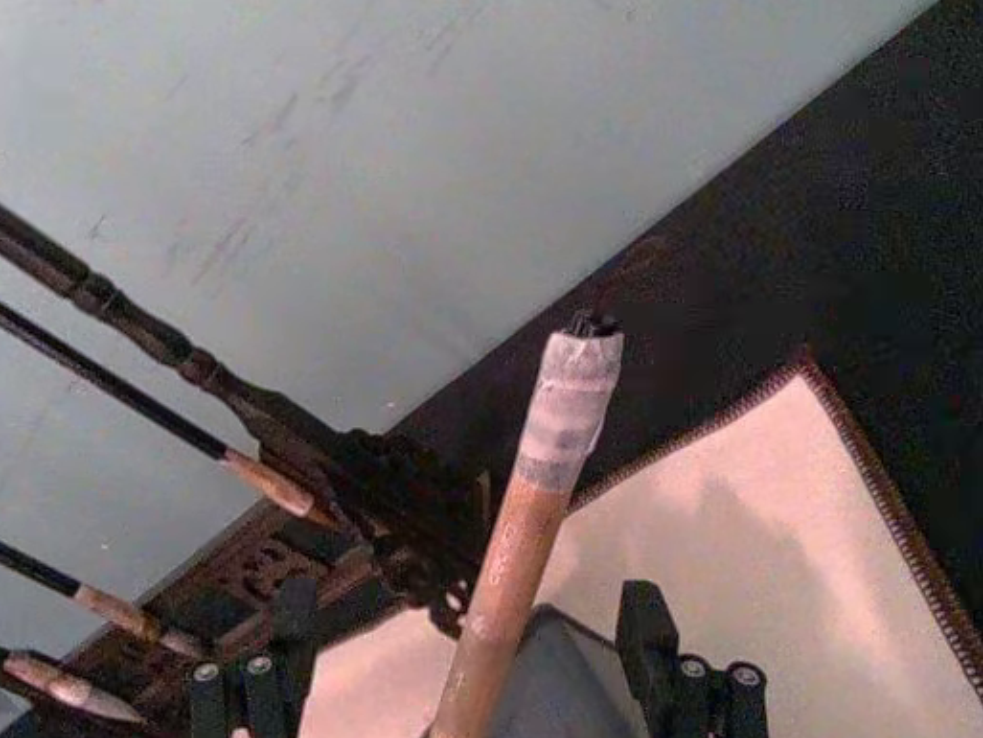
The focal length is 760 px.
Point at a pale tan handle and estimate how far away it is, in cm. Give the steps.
Location: (502, 577)
Opposite edges: (492, 527), (552, 546)
Size in the image = sqrt((552 - 492)**2 + (546 - 527)**2) = 63 px
Physical size ~ 1.3 cm
Depth = focal length * physical size / size in the image = 760 * 1.3 / 63 = 15.7 cm
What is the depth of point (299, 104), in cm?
37.4
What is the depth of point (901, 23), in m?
0.338
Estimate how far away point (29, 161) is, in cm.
39.9
